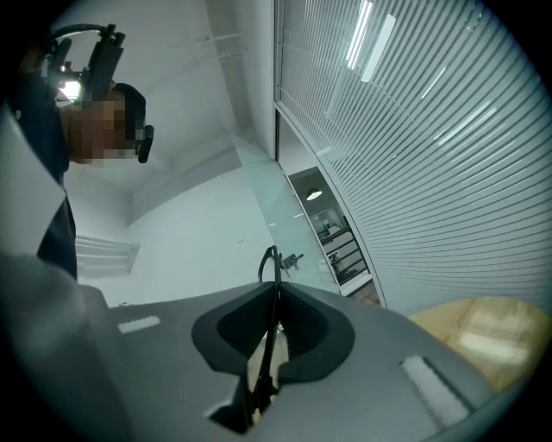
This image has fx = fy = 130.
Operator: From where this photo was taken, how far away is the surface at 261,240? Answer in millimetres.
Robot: Around 1761 millimetres
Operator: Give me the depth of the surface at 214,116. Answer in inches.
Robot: Around 69.6 inches
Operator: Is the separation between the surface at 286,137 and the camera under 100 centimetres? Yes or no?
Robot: No
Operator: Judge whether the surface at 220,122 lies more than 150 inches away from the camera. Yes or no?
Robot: No
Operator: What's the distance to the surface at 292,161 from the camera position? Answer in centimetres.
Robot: Around 224.4 centimetres
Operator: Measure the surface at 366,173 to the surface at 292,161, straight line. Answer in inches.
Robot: Around 73.8 inches
